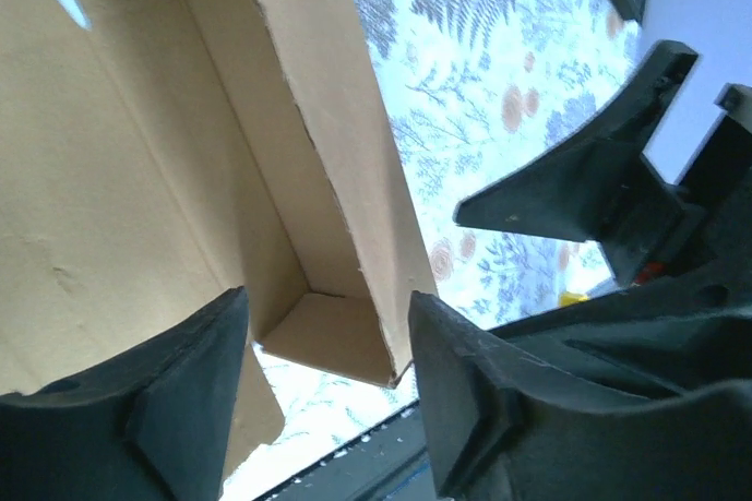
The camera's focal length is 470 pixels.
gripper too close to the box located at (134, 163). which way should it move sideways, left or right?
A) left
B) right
B)
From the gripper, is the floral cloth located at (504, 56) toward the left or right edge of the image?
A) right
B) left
A)
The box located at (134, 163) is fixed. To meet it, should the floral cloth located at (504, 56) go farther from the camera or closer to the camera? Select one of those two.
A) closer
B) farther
A)
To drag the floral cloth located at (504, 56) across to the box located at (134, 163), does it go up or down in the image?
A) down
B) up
A)
